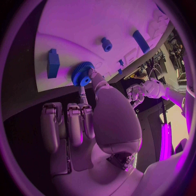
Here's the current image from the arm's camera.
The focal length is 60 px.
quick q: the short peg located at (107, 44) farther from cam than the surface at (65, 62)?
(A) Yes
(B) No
(B) No
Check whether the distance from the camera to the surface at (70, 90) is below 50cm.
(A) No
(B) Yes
(B) Yes
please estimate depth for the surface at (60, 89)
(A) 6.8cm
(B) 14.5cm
(B) 14.5cm
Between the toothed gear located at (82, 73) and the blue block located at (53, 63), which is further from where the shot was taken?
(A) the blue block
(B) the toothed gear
(B) the toothed gear
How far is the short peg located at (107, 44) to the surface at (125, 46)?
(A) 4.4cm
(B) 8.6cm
(B) 8.6cm
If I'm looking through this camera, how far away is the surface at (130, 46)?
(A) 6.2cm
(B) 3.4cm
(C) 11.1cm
(C) 11.1cm
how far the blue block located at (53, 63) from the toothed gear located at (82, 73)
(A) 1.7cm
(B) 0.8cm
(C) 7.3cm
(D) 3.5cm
(C) 7.3cm
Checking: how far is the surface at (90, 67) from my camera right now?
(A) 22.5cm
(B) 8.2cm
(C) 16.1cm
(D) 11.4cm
(D) 11.4cm
